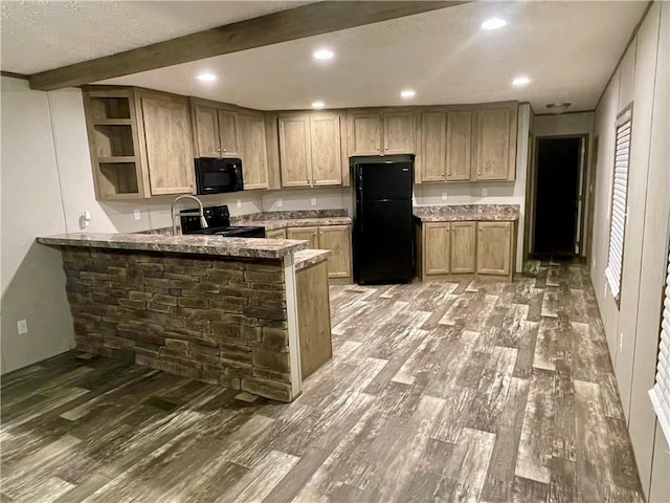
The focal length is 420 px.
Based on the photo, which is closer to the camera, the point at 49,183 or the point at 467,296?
the point at 49,183

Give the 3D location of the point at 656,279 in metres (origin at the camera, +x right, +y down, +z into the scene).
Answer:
(1.39, 0.12, 1.83)

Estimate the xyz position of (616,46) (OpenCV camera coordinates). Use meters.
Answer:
(2.03, -1.48, 3.05)

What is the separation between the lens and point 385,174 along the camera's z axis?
213 inches

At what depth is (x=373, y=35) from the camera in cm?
272

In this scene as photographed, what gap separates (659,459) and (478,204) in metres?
4.76

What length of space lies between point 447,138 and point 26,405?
525 centimetres

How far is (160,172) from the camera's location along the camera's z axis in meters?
4.21

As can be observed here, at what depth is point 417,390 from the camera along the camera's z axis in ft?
9.59

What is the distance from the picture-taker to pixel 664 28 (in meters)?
1.93

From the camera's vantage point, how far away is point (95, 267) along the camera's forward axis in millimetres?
3586

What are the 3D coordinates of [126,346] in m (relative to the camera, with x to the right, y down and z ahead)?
(-1.76, 0.80, 3.57)

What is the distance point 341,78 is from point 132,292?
262cm

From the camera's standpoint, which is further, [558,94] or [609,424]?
[558,94]

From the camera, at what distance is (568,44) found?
3016 mm

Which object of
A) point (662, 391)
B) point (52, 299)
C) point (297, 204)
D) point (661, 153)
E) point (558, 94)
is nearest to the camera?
point (662, 391)

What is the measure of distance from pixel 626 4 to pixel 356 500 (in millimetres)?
2940

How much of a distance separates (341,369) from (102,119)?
3114mm

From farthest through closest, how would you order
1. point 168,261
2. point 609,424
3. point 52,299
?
1. point 52,299
2. point 168,261
3. point 609,424

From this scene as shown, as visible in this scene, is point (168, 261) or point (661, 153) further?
point (168, 261)

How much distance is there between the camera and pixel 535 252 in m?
7.44

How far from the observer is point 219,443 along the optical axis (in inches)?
94.2

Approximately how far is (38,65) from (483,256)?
5072 mm
